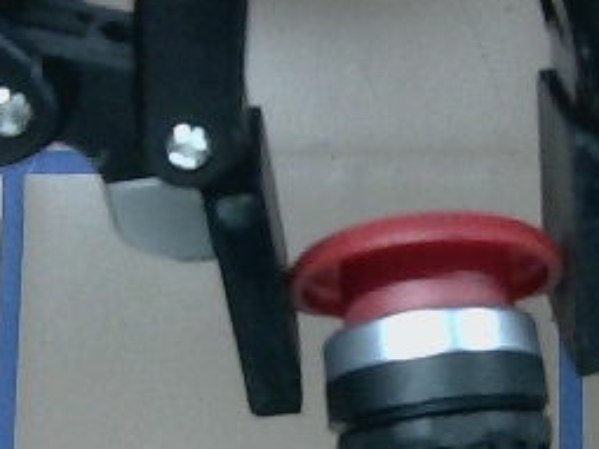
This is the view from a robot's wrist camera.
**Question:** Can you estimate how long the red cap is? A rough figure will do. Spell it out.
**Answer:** Four centimetres

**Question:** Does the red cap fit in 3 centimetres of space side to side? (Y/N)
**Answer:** Y

